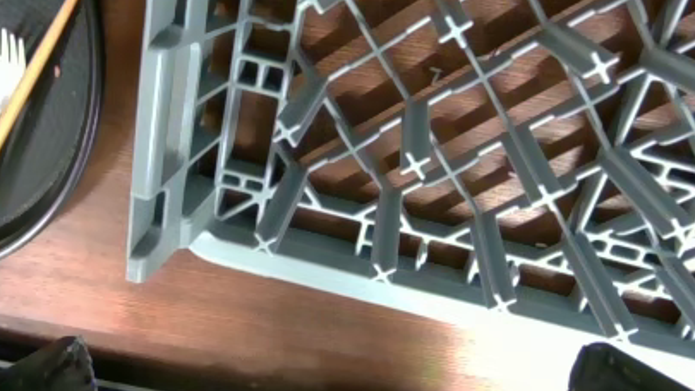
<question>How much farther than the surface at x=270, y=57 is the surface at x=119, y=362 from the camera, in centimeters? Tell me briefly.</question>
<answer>Around 12.5 centimeters deeper.</answer>
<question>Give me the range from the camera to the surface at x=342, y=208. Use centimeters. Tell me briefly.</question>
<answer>Looks like 32.3 centimeters.</answer>
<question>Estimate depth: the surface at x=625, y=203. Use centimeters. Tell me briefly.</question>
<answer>Roughly 31.0 centimeters from the viewpoint.</answer>
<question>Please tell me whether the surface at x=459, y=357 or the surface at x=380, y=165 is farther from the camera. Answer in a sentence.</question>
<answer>That would be the surface at x=459, y=357.</answer>
